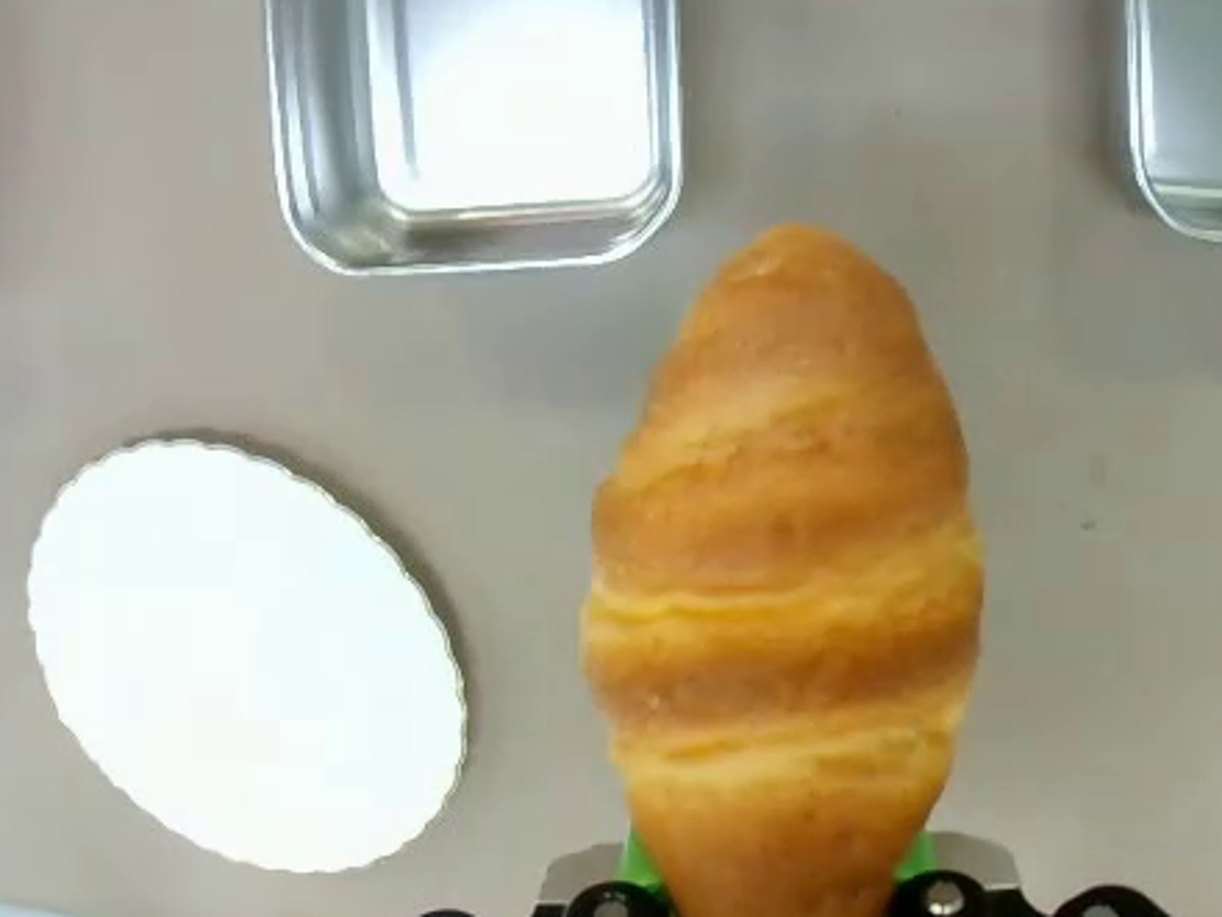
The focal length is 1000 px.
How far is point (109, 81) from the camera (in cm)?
31.7
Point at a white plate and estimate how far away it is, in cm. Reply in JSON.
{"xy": [245, 657], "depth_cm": 40.8}
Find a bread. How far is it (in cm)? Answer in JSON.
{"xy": [784, 607], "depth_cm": 11.5}
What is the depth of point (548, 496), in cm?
38.1
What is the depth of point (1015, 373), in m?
0.357
